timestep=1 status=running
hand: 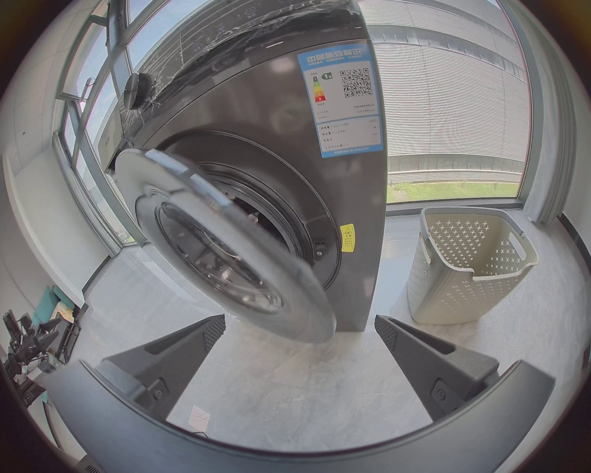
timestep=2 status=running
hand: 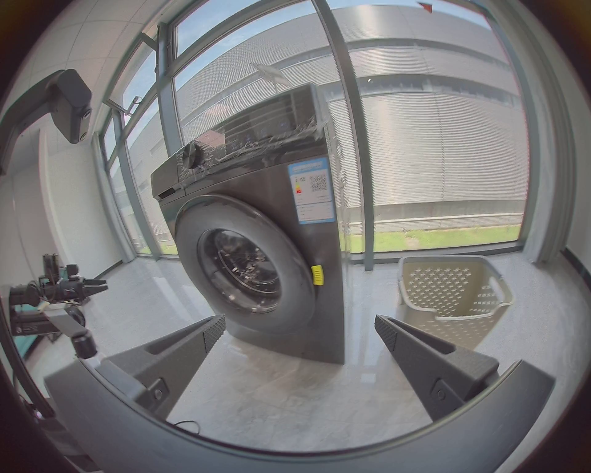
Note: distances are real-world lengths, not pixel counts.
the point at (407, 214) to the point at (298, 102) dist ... 100.1 centimeters
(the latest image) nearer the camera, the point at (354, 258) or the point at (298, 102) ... the point at (298, 102)
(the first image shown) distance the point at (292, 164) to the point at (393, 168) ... 91.5 centimeters
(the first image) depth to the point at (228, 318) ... 70.1 centimeters
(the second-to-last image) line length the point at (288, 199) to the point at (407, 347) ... 20.2 centimeters
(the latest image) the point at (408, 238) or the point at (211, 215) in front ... the point at (211, 215)
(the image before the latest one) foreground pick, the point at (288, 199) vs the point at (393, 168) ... the point at (288, 199)
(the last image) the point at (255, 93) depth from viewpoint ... 84.3 centimeters
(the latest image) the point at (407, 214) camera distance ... 90.4 centimeters
